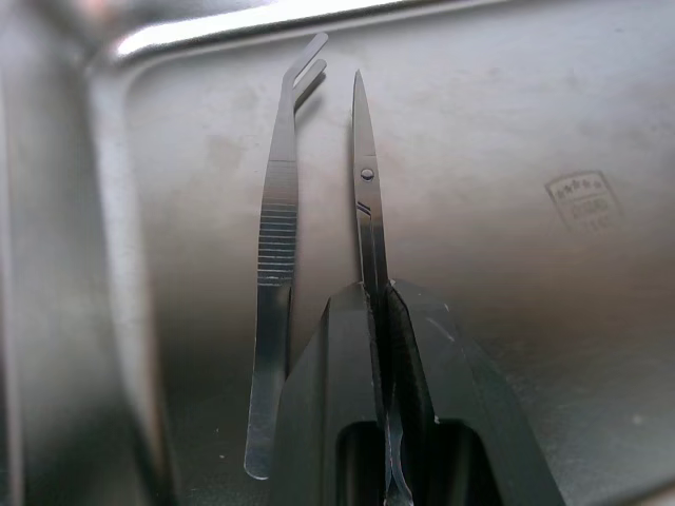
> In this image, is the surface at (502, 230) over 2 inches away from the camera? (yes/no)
Yes
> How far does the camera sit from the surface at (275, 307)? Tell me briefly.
Roughly 4.1 inches from the viewpoint.
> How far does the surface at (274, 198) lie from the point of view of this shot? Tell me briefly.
The camera is 4.5 inches from the surface at (274, 198).
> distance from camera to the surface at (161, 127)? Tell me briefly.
Depth: 4.8 inches.
